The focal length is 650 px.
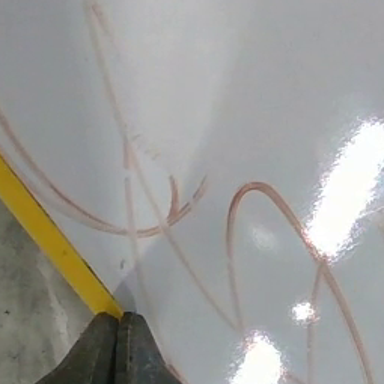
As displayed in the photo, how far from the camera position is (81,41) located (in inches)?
5.26

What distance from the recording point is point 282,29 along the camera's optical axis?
0.445 ft

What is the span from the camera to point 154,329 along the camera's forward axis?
0.154 m

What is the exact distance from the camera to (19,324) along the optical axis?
15.3 centimetres

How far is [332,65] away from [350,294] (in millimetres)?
53

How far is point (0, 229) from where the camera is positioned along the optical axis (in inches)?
5.72

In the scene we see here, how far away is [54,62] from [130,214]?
3.6 centimetres

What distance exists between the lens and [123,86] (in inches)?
5.39

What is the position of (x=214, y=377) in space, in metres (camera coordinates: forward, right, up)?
(0.159, 0.005, -0.046)

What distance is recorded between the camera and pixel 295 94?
140 millimetres

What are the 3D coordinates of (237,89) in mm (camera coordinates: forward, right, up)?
(139, 9, 21)

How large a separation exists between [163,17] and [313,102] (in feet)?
0.118

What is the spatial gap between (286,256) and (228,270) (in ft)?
0.045

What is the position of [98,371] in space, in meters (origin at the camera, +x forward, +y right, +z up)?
(0.101, -0.015, -0.029)

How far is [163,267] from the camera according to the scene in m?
0.149

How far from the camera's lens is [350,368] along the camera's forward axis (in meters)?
0.160

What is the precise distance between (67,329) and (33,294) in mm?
12

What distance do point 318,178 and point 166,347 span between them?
0.054 meters
